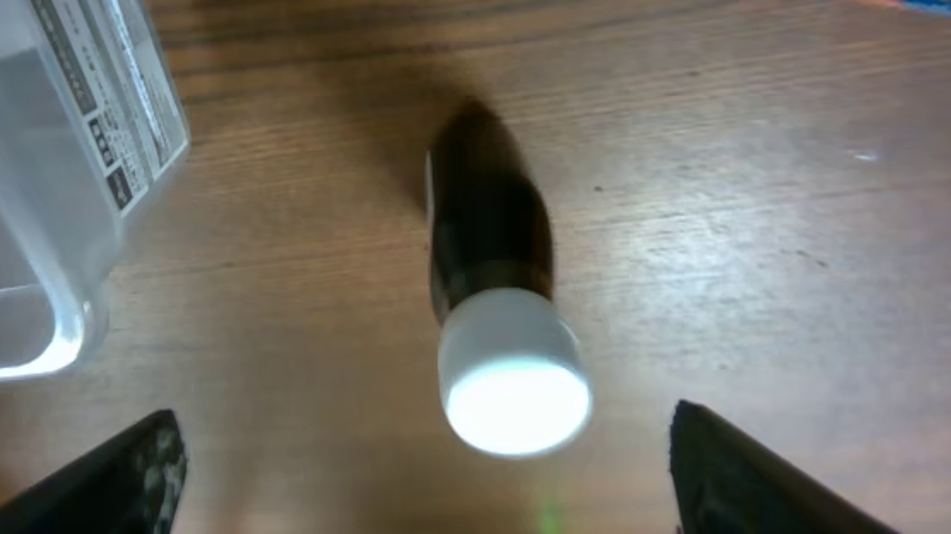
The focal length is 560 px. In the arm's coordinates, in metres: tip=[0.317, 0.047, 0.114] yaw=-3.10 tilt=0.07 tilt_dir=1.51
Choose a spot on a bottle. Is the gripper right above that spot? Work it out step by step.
Bottle: pixel (495, 302)
Spot straight below the gripper: (410, 168)
Offset right in the image: about 0.018 m
Offset up in the image: about 0.008 m (measured parallel to the ground, though from here the point appears below the landing spot)
Image right, in the arm's axes = (cos(yaw), sin(yaw)) = (cos(-3.10), sin(-3.10)) = (-0.999, -0.042)
Image up, in the arm's axes = (-sin(yaw), cos(yaw)) = (0.042, -0.999)
Move = offset right * image right + offset up * image up = 0.018 * (-0.999, -0.042) + 0.008 * (0.042, -0.999) = (-0.018, -0.009) m
Goal = tip + move = (0.317, 0.047) + (-0.018, -0.009) = (0.299, 0.038) m
Length of the move = sqrt((-0.018)^2 + (-0.009)^2) = 0.02012 m
Lined up (within 0.02 m)? 0.02012 >= 0.02, so no
